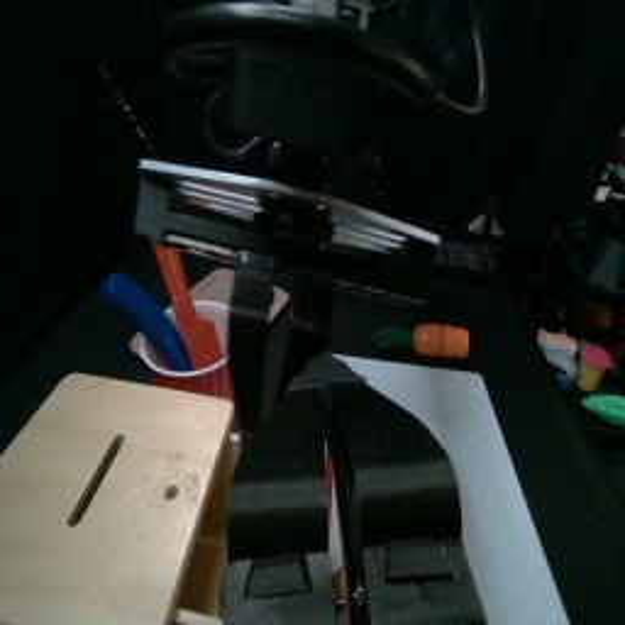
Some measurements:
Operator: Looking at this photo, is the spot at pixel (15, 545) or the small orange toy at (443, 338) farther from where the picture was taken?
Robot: The small orange toy at (443, 338).
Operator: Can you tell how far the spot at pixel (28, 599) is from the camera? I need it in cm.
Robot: ~17.0cm.
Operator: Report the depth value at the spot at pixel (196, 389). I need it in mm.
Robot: ~282mm.
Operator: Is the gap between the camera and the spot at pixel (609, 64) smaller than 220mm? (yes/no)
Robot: No.
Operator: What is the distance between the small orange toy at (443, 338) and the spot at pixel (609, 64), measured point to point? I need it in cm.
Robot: ~41.7cm.
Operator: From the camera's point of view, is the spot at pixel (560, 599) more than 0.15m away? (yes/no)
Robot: Yes.
